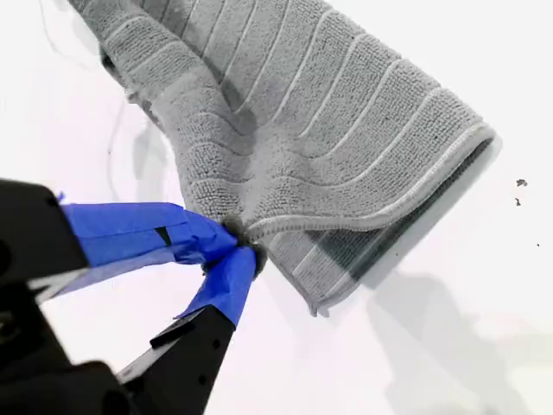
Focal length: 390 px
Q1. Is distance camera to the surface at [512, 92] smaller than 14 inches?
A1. Yes

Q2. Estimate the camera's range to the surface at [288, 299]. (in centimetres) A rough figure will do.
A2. Approx. 25 centimetres

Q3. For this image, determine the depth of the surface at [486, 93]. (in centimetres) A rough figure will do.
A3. Approx. 18 centimetres

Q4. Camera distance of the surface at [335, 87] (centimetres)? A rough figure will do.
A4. Approx. 20 centimetres

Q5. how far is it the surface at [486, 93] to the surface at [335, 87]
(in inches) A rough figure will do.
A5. Approx. 3 inches

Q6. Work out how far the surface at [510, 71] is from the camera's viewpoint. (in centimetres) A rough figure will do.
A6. Approx. 17 centimetres

